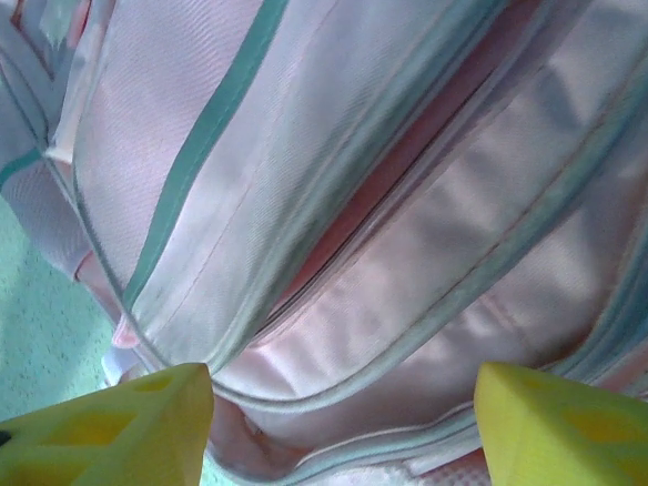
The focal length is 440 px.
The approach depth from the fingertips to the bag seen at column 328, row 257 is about 0.054 meters.
